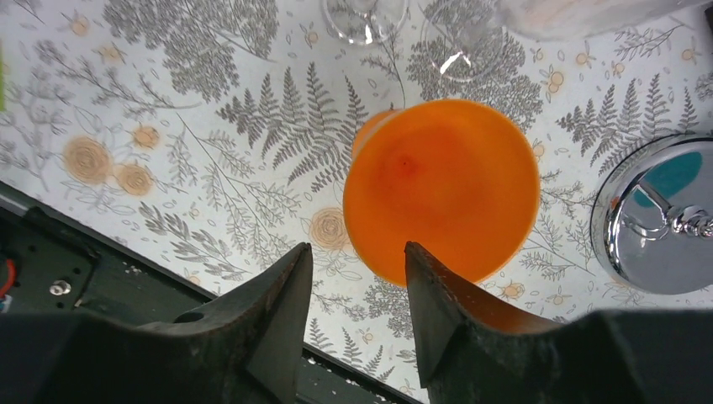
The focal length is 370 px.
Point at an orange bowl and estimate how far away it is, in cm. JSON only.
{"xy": [441, 187], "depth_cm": 20.4}
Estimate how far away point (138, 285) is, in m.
0.333
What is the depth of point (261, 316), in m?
0.077
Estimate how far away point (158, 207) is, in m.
0.316
